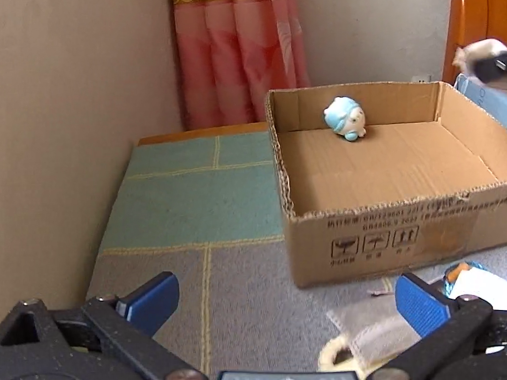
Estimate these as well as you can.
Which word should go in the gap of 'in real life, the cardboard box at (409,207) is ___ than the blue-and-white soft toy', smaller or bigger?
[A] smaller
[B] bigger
[B]
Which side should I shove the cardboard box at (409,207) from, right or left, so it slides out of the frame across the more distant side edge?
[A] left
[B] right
[B]
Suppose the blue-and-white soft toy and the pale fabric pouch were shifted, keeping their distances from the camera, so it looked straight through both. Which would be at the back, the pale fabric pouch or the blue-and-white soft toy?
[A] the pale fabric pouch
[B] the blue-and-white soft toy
[B]
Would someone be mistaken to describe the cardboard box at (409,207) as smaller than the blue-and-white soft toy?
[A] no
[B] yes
[B]
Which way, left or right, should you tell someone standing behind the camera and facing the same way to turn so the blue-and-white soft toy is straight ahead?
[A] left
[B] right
[B]
